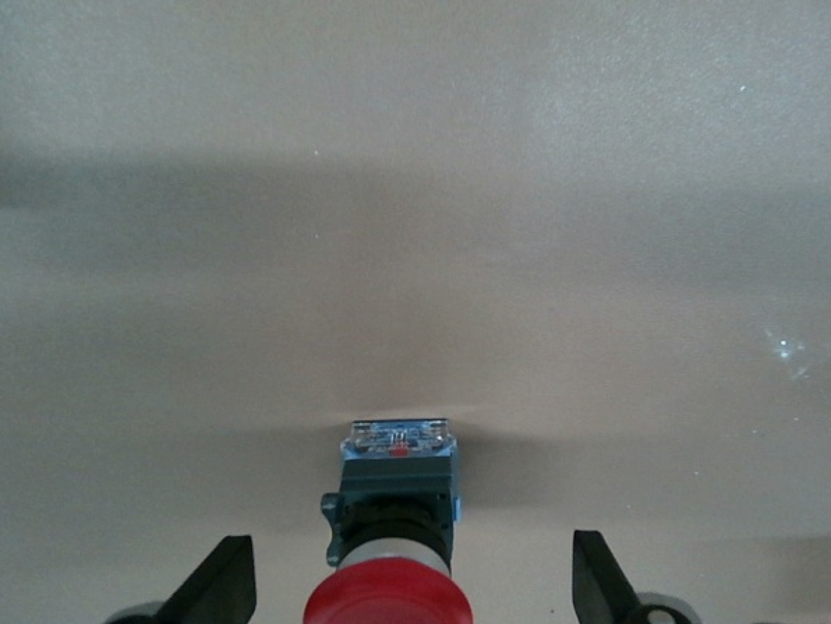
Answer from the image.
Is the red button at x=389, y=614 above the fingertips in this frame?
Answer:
no
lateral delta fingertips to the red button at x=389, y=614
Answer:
0.3 centimetres to the left
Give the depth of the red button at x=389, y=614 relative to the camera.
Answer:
roughly 11.8 centimetres
